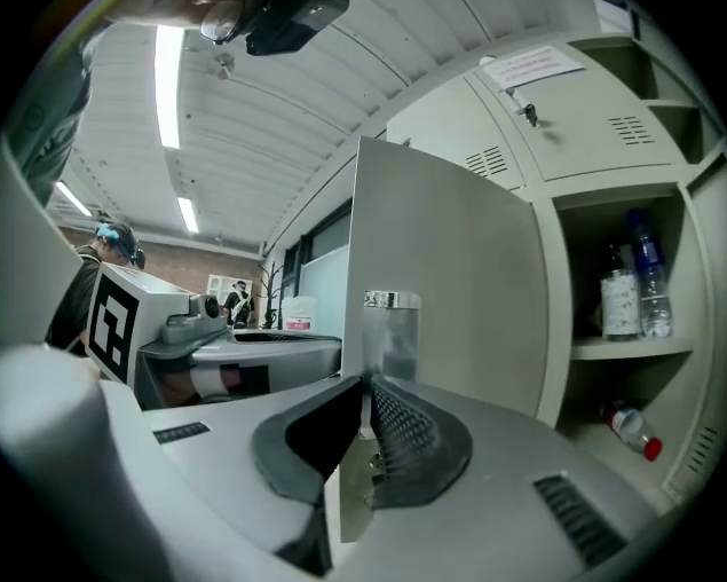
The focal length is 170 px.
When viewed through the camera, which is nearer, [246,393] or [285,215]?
[246,393]

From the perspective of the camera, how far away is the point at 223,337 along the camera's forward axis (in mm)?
109

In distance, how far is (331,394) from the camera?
3.17 inches

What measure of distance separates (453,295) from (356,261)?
78mm

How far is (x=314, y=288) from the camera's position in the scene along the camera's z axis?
2407mm

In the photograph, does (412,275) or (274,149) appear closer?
(412,275)

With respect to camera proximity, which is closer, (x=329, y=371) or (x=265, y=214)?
(x=329, y=371)

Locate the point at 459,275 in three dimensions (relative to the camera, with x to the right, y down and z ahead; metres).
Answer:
(0.076, -0.012, 0.127)

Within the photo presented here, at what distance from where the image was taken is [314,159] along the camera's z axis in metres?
1.64

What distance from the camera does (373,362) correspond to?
0.355 ft

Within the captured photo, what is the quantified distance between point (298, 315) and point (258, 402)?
137.8 centimetres

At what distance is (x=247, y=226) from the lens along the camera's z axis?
3.03 metres

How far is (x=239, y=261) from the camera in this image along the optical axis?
11.848 feet

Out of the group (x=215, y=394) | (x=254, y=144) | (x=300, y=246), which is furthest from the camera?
(x=300, y=246)

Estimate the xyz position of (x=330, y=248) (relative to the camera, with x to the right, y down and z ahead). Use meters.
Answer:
(-0.457, -0.592, 2.343)

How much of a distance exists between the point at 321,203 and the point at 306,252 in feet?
3.53

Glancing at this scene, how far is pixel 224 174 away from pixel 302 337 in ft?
9.02

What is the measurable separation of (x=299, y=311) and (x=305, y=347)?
134.2 centimetres

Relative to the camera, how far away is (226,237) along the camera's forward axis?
331.1 cm

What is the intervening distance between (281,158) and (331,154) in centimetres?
57.7

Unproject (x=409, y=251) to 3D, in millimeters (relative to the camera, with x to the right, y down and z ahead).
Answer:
(33, -29, 122)

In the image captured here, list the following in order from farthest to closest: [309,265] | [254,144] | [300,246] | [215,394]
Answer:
[300,246] → [309,265] → [254,144] → [215,394]

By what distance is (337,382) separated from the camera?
0.10m
